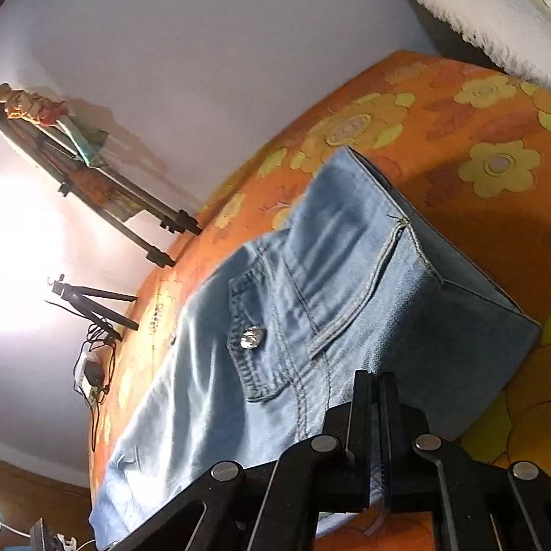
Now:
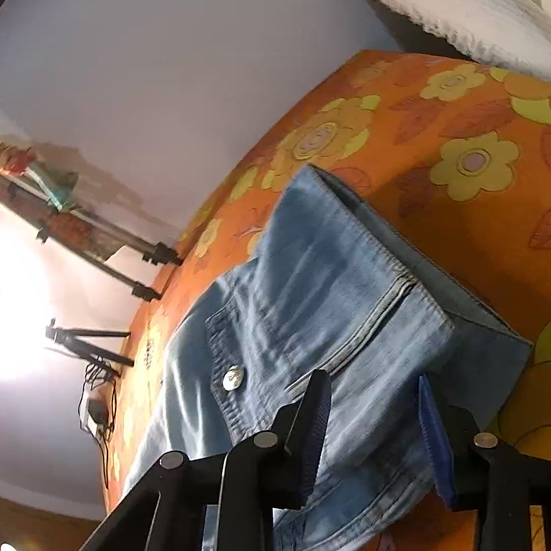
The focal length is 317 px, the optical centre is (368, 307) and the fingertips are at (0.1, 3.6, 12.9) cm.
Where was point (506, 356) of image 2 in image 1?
[516, 335]
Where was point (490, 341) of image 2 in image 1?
[504, 319]
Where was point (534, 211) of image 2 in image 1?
[550, 213]
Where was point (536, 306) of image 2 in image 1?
[546, 294]
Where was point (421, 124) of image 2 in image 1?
[452, 126]
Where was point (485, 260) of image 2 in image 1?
[503, 251]
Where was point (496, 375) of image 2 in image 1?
[507, 350]
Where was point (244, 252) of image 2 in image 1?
[269, 225]
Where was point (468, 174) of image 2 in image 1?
[493, 175]
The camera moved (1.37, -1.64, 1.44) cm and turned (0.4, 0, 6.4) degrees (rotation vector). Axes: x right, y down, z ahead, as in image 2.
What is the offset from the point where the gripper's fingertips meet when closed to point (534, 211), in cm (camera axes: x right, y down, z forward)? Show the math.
In image 1: (550, 213)
Lens distortion: too large to triangulate
Estimated depth ≈ 15.9 cm
Right of the camera ≈ 9.6 cm
Down from the camera ≈ -5.6 cm
Offset = (right, down, depth) - fingertips = (9.6, -5.6, 15.9) - (0.1, 3.6, 12.9) = (9.5, -9.2, 3.0) cm
Between the fingers? no
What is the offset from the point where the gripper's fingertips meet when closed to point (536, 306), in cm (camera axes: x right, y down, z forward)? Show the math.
In image 1: (546, 294)
Lens distortion: too large to triangulate
Estimated depth ≈ 14.3 cm
Right of the camera ≈ 8.4 cm
Down from the camera ≈ -0.1 cm
Offset = (right, down, depth) - fingertips = (8.4, -0.1, 14.3) - (0.1, 3.6, 12.9) = (8.3, -3.7, 1.4) cm
Between the fingers? no
